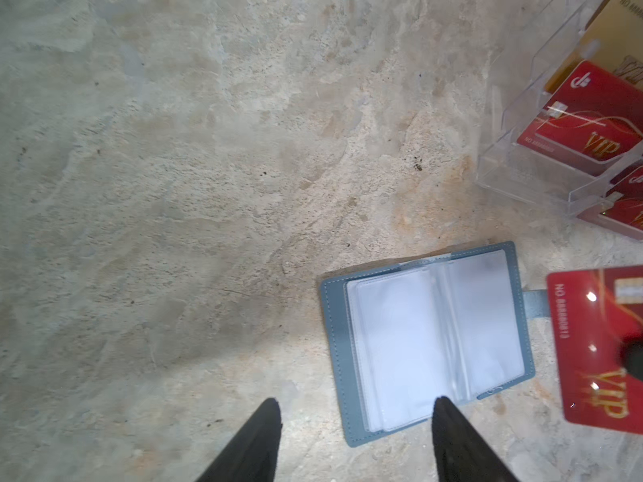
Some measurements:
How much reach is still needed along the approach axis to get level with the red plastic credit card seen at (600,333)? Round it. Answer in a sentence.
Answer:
That'd be 3cm.
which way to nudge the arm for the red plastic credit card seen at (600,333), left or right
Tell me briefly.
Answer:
My answer: right.
